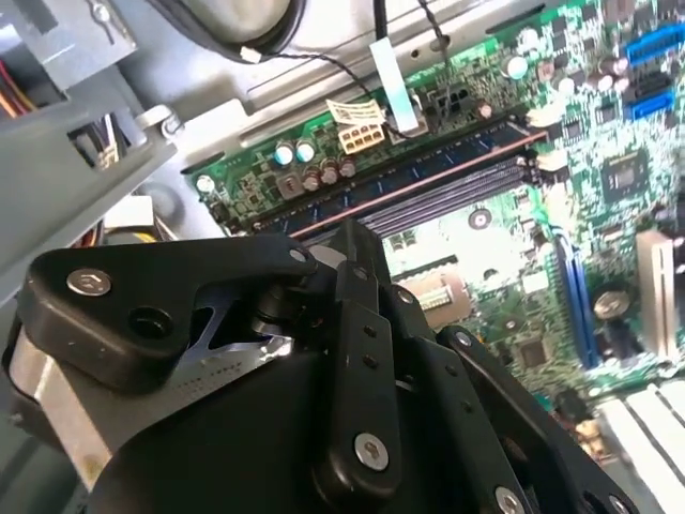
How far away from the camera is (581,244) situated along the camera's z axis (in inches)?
8.91

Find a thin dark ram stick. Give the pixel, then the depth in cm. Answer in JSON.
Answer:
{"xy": [427, 177], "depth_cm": 17.2}

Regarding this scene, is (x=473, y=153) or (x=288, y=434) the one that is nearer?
(x=288, y=434)

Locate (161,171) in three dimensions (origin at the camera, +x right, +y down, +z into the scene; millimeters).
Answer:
(-91, -43, 212)

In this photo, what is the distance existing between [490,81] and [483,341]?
0.486 ft

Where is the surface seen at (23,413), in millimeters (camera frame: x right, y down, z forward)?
(-56, 27, 73)

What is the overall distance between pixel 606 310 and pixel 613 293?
0.038 ft

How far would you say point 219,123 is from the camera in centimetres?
19.6

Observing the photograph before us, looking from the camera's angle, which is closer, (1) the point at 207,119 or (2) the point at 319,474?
(2) the point at 319,474

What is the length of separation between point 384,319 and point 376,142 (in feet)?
0.354

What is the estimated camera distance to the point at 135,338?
64 mm

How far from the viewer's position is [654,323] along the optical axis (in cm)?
23.9

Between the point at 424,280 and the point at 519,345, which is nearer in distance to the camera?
the point at 424,280

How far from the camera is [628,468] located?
0.811ft

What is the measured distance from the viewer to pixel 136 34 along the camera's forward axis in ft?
0.605

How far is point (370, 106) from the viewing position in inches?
7.11

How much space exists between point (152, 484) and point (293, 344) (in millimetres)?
57

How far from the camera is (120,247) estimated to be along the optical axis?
0.081 metres
